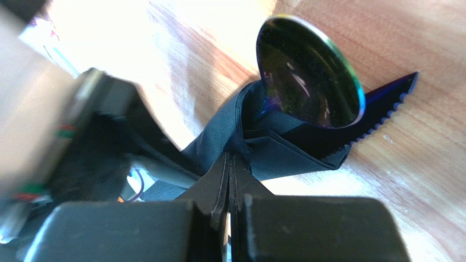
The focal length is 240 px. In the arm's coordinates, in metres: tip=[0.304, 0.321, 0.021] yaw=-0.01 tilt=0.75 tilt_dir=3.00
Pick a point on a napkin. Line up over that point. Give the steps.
Napkin: at (284, 153)
Going straight down, the gripper lands at: (240, 147)
Offset right in the image ≈ 0.035 m
Offset up in the image ≈ 0.029 m (measured in the arm's xy plane; from this camera angle, the point appears below the landing spot)
Image right, in the arm's axes = (cos(yaw), sin(yaw)) = (cos(-0.01), sin(-0.01)) = (1.000, -0.010)
Image up, in the arm's axes = (-sin(yaw), cos(yaw)) = (0.010, 1.000)
Move = offset right × image right + offset up × image up = 0.035 × (1.000, -0.010) + 0.029 × (0.010, 1.000) = (0.035, 0.029) m
New position = tip + move = (0.304, 0.321) + (0.035, 0.029) = (0.339, 0.350) m
Distance to move = √(0.035² + 0.029²) = 0.045 m
Lined up before the move (within 0.02 m)? 0.045 ≥ 0.02, so no
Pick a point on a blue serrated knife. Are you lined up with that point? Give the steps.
Blue serrated knife: at (386, 106)
Going straight down, the gripper lands at: (240, 147)
Offset right in the image ≈ 0.062 m
Offset up in the image ≈ 0.072 m
Image right, in the arm's axes = (cos(yaw), sin(yaw)) = (cos(-0.01), sin(-0.01)) = (1.000, -0.010)
Image up, in the arm's axes = (-sin(yaw), cos(yaw)) = (0.010, 1.000)
Move = offset right × image right + offset up × image up = 0.062 × (1.000, -0.010) + 0.072 × (0.010, 1.000) = (0.063, 0.071) m
New position = tip + move = (0.304, 0.321) + (0.063, 0.071) = (0.367, 0.392) m
Distance to move = √(0.063² + 0.071²) = 0.095 m
Lined up (within 0.02 m)? 0.095 ≥ 0.02, so no
